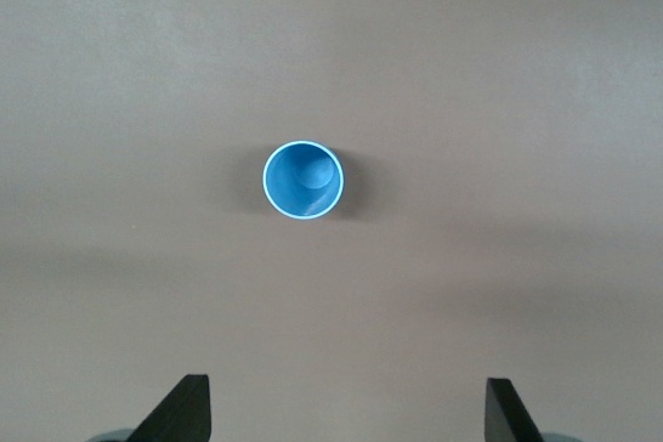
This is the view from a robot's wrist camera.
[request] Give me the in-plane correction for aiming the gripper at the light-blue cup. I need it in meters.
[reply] left by 0.081 meters and up by 0.067 meters
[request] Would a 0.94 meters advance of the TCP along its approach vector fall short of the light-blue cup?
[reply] no
